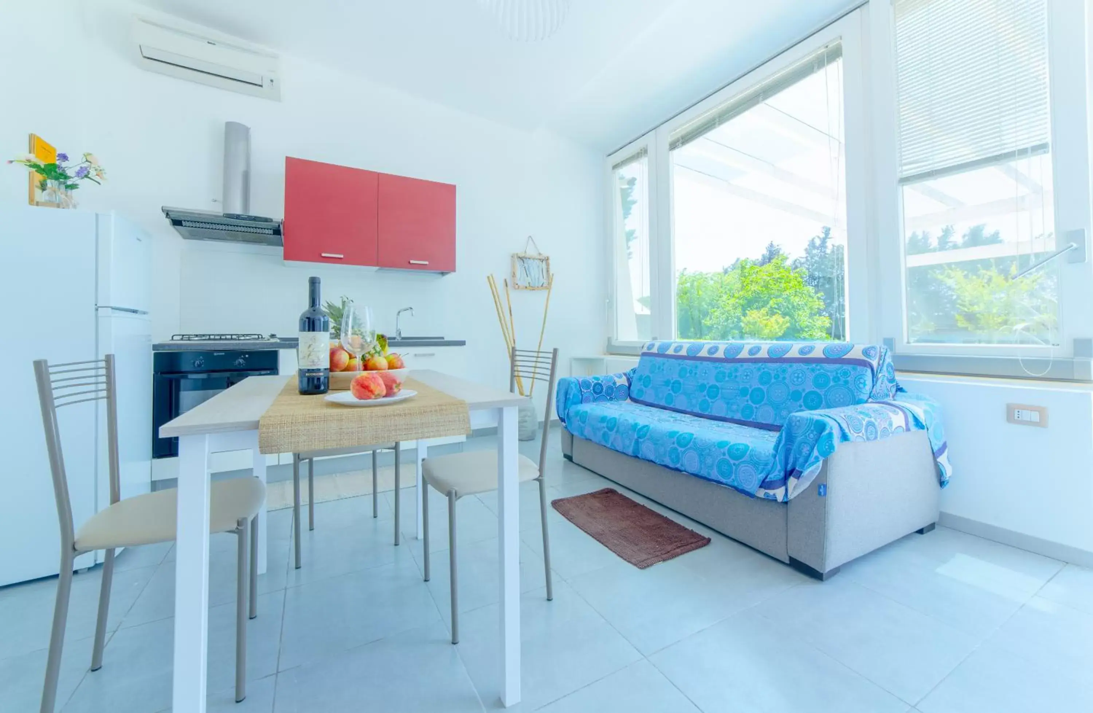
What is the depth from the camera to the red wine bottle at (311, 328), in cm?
124.0
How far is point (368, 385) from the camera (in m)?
1.044
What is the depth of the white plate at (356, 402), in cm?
109.1
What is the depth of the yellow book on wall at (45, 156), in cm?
203.9
